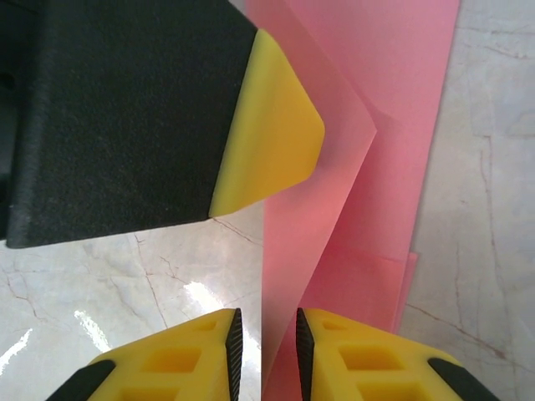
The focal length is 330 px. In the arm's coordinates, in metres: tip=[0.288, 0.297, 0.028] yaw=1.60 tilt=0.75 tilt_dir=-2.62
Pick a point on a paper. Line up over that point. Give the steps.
Paper: pixel (349, 269)
Where the gripper would land: (289, 316)
Offset right in the image ~ 0.020 m
Offset up in the image ~ 0.015 m
Image right, in the arm's axes = (cos(yaw), sin(yaw)) = (cos(1.60), sin(1.60)) = (-0.029, 1.000)
Image up, in the arm's axes = (-sin(yaw), cos(yaw)) = (-1.000, -0.029)
Move = offset right * image right + offset up * image up = 0.020 * (-0.029, 1.000) + 0.015 * (-1.000, -0.029) = (-0.016, 0.020) m
Goal = tip + move = (0.288, 0.297) + (-0.016, 0.020) = (0.272, 0.317) m
Distance to move = sqrt((-0.016)**2 + 0.020**2) = 0.026 m
Lined up before the move (within 0.02 m)? 0.026 >= 0.02, so no
